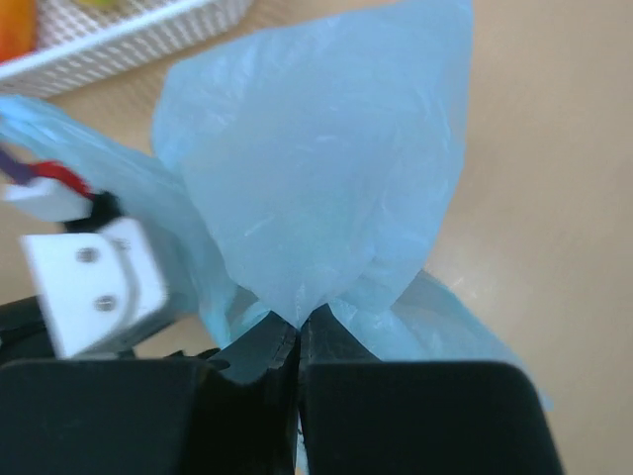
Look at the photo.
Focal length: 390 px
distance from camera to the point at column 494, row 176	0.358 metres
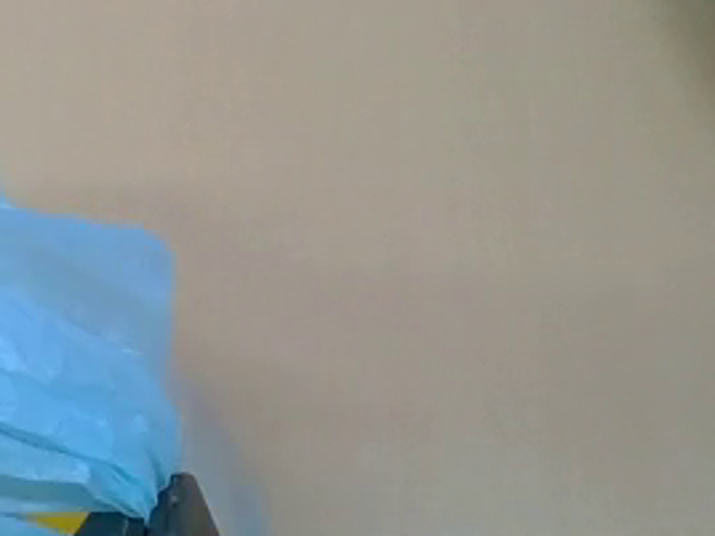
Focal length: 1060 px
distance from camera to the point at column 414, row 276	0.474 metres
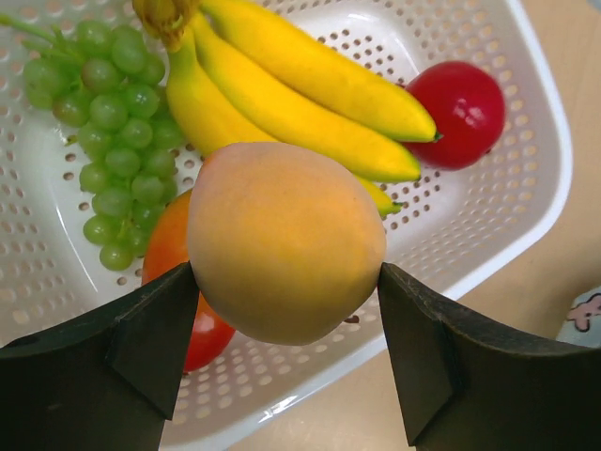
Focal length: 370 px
distance from camera to the point at column 108, row 180	0.211 metres
